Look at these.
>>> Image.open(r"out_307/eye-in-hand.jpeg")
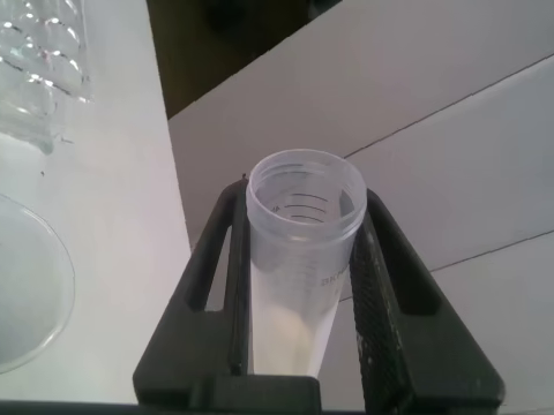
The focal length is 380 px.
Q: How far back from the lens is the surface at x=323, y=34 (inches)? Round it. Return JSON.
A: {"answer_in": 43}
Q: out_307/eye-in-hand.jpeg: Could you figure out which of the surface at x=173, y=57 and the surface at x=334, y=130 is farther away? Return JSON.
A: {"answer": "surface at x=173, y=57"}
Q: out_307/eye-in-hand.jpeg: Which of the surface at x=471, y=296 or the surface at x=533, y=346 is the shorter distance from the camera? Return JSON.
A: {"answer": "surface at x=533, y=346"}
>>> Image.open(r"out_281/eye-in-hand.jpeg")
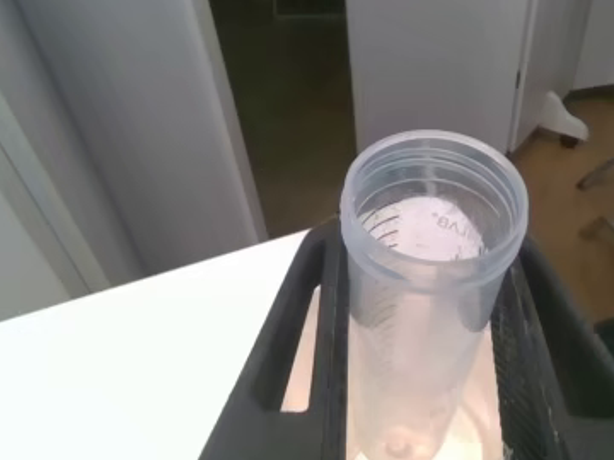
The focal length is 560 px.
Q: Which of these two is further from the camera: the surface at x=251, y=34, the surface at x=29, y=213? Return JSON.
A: {"answer": "surface at x=251, y=34"}
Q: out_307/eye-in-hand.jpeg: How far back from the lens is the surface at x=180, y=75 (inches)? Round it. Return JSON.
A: {"answer_in": 90}
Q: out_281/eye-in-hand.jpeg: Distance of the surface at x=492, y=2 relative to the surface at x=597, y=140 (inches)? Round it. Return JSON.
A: {"answer_in": 22}
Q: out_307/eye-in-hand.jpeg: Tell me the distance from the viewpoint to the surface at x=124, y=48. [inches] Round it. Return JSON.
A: {"answer_in": 19}
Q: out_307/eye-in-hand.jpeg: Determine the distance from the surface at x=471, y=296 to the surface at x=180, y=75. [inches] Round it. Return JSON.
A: {"answer_in": 81}
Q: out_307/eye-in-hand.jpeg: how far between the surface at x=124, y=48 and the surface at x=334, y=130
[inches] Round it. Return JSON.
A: {"answer_in": 30}
